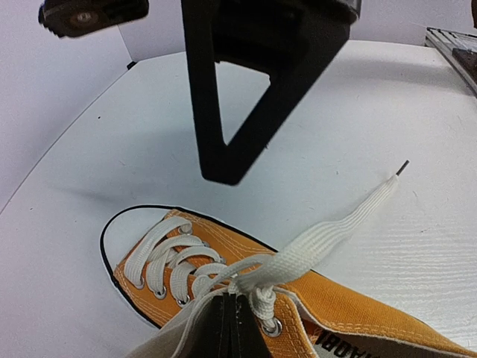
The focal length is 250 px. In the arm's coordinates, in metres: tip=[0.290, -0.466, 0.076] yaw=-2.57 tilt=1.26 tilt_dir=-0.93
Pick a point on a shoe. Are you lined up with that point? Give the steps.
Shoe: pixel (184, 259)
Where the gripper would land, going straight down: (257, 332)
Error right in the picture ≈ -0.032 m
Error up in the picture ≈ 0.033 m
Picture right, in the arm's axes = (cos(yaw), sin(yaw)) = (cos(-2.57), sin(-2.57)) = (-0.841, -0.541)
Picture up, in the arm's axes = (-sin(yaw), cos(yaw)) = (0.541, -0.841)
Move = error right × picture right + error up × picture up = -0.032 × (-0.841, -0.541) + 0.033 × (0.541, -0.841) = (0.045, -0.010) m
Target = tip + move = (0.290, -0.466) + (0.045, -0.010) = (0.335, -0.476) m
Length of the move = √(0.045² + (-0.010)²) = 0.046 m
Lined up (within 0.02 m)? 0.046 ≥ 0.02, so no
